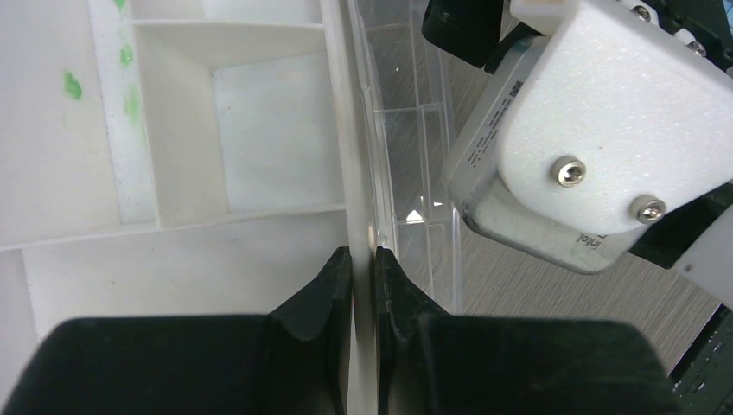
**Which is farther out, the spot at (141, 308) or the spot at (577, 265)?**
The spot at (141, 308).

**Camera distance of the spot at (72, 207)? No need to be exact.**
About 0.19 m.

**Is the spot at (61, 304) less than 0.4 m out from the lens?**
Yes.

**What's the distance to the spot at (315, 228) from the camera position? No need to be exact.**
About 0.18 m.

